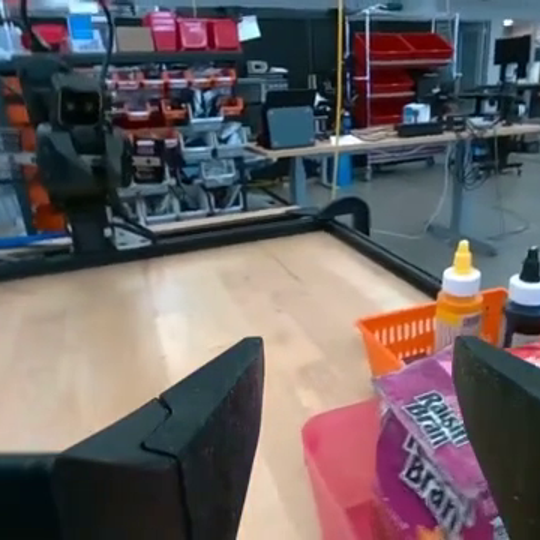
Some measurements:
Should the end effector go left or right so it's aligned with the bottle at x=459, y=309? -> right
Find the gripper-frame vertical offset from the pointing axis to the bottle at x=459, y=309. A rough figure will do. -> down by 4 in
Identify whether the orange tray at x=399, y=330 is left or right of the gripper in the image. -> right
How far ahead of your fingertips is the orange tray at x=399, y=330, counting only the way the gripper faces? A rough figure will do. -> 11 in
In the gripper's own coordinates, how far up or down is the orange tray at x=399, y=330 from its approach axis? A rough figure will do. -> down by 5 in
